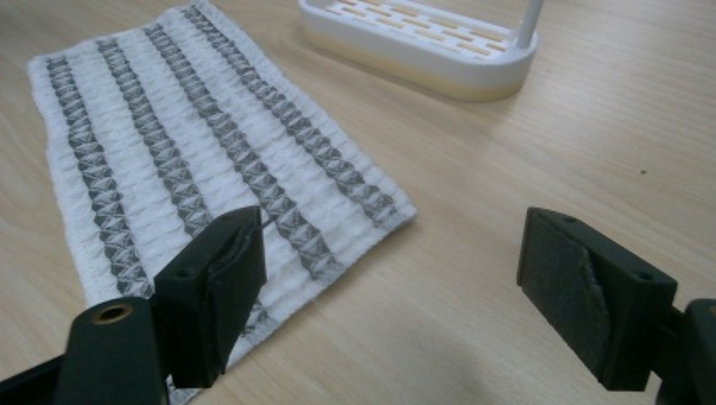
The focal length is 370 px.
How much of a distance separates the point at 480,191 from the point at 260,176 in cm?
11.2

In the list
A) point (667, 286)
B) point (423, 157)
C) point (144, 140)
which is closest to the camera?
point (667, 286)

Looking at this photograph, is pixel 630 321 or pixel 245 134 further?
pixel 245 134

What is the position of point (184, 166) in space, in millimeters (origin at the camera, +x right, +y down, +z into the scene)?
(-95, -20, 202)

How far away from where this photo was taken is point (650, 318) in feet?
0.21

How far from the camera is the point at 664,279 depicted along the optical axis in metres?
0.07

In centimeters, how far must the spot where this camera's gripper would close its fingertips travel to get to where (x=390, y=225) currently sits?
5.9

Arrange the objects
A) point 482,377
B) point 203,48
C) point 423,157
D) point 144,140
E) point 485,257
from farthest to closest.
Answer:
point 203,48, point 144,140, point 423,157, point 485,257, point 482,377

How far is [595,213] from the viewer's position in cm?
16.8

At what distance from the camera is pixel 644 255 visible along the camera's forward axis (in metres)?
0.15

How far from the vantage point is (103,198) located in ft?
0.63

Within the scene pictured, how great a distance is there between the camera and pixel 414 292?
150 millimetres

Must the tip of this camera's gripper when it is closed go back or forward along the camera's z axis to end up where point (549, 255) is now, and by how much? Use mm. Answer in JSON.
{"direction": "back", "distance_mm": 25}

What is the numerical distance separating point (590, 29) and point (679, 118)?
9.8cm

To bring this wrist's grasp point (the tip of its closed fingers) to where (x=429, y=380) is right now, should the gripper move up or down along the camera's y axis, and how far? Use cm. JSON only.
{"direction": "down", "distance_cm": 5.7}

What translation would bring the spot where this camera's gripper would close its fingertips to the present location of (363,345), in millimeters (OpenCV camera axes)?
(-6, 48, 27)

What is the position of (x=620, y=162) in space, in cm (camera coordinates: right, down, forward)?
(13.4, -2.0, 18.5)

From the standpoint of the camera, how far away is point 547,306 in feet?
0.29

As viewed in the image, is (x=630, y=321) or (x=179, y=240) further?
(x=179, y=240)

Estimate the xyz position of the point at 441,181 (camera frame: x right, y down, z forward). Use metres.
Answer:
(0.042, -0.011, 0.185)

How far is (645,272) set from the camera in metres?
0.07

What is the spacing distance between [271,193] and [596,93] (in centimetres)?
19.9

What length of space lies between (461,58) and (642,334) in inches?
6.81

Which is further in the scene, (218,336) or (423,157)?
(423,157)

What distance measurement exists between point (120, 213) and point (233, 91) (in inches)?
4.08

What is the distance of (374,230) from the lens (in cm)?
17.0

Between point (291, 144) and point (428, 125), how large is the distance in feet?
0.26
